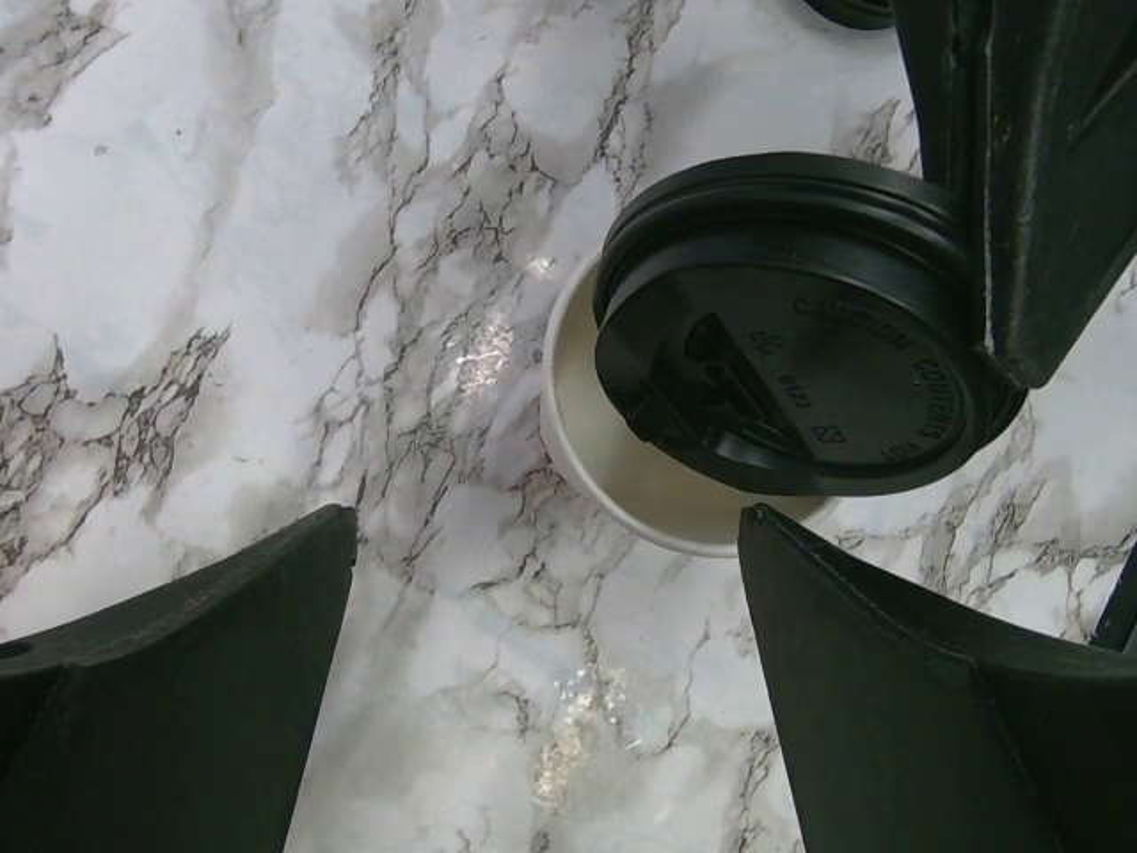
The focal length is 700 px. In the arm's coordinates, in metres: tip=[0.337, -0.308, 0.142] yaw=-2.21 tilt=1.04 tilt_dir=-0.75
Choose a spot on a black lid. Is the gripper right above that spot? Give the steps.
Black lid: pixel (784, 302)
Spot straight below the gripper: (502, 531)
Error right in the picture ≈ 0.035 m
Error up in the picture ≈ 0.036 m
Picture right, in the arm's axes = (cos(yaw), sin(yaw)) = (cos(-2.21), sin(-2.21)) = (-0.597, -0.803)
Picture up, in the arm's axes = (-sin(yaw), cos(yaw)) = (0.803, -0.597)
Move = error right × picture right + error up × picture up = 0.035 × (-0.597, -0.803) + 0.036 × (0.803, -0.597) = (0.008, -0.050) m
Goal = tip + move = (0.337, -0.308) + (0.008, -0.050) = (0.345, -0.358) m
Length of the move = √(0.008² + (-0.050)²) = 0.051 m
Lined up (within 0.02 m)? 0.051 ≥ 0.02, so no
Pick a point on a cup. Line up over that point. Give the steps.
Cup: pixel (665, 502)
Spot straight below the gripper: (502, 531)
Error right in the picture ≈ 0.035 m
Error up in the picture ≈ 0.006 m
Picture right, in the arm's axes = (cos(yaw), sin(yaw)) = (cos(-2.21), sin(-2.21)) = (-0.597, -0.803)
Picture up, in the arm's axes = (-sin(yaw), cos(yaw)) = (0.803, -0.597)
Move = error right × picture right + error up × picture up = 0.035 × (-0.597, -0.803) + 0.006 × (0.803, -0.597) = (-0.016, -0.032) m
Goal = tip + move = (0.337, -0.308) + (-0.016, -0.032) = (0.321, -0.340) m
Length of the move = √((-0.016)² + (-0.032)²) = 0.036 m
Lined up to begin with (within 0.02 m)? 0.036 ≥ 0.02, so no
